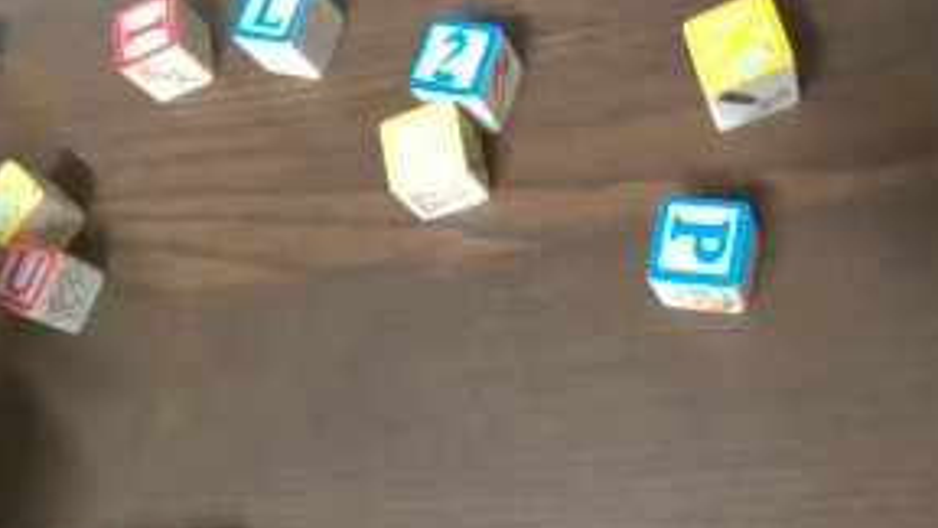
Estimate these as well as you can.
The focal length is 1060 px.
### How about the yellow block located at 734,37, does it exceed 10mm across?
Yes.

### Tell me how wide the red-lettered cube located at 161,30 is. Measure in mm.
Approximately 42mm.

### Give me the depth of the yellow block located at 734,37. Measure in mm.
Approximately 353mm.

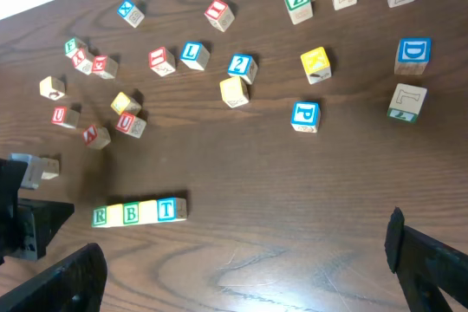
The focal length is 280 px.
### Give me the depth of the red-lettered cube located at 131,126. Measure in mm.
Approximately 440mm.

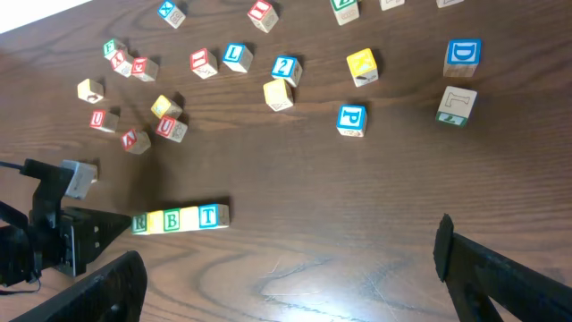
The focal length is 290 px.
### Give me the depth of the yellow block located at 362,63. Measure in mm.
Approximately 352mm.

